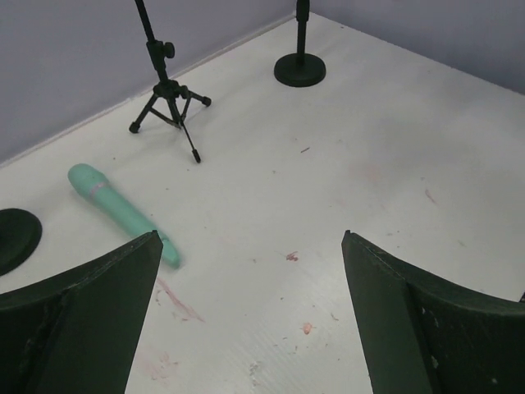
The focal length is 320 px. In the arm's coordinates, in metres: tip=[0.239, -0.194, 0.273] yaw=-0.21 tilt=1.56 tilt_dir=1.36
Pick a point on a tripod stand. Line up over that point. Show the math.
Tripod stand: pixel (168, 98)
Going straight down, the gripper lands at: (264, 367)
Offset right in the image: about -0.153 m
Offset up in the image: about 0.373 m
Image right, in the arm's axes = (cos(yaw), sin(yaw)) = (cos(-0.21), sin(-0.21)) = (0.978, -0.208)
Image up, in the arm's axes = (-sin(yaw), cos(yaw)) = (0.208, 0.978)
Move = offset right * image right + offset up * image up = -0.153 * (0.978, -0.208) + 0.373 * (0.208, 0.978) = (-0.072, 0.397) m
Goal = tip + move = (0.239, -0.194) + (-0.072, 0.397) = (0.167, 0.203) m
Length of the move = sqrt((-0.072)^2 + 0.397^2) = 0.403 m
Already lined up (within 0.02 m)? 0.403 >= 0.02, so no
